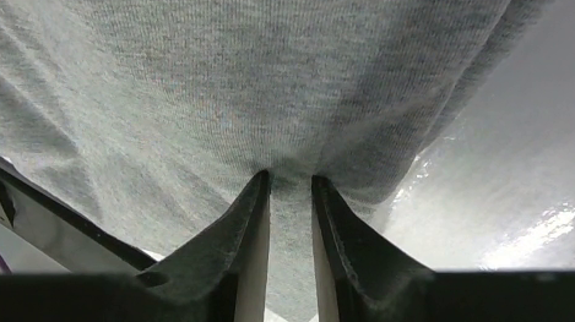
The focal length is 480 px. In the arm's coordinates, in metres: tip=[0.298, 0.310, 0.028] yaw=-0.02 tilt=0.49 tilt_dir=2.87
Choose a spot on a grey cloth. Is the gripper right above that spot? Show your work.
Grey cloth: pixel (190, 7)
Going straight down, the gripper lands at: (289, 186)
Error right in the picture ≈ -0.014 m
Error up in the picture ≈ 0.067 m
Picture right, in the arm's axes = (cos(yaw), sin(yaw)) = (cos(-0.02), sin(-0.02)) = (1.000, -0.020)
Picture up, in the arm's axes = (-sin(yaw), cos(yaw)) = (0.020, 1.000)
Move = error right · picture right + error up · picture up = -0.014 · (1.000, -0.020) + 0.067 · (0.020, 1.000) = (-0.013, 0.067) m
Goal = tip + move = (0.298, 0.310) + (-0.013, 0.067) = (0.285, 0.377) m
Length of the move = √((-0.013)² + 0.067²) = 0.068 m
Lined up (within 0.02 m)? 0.068 ≥ 0.02, so no
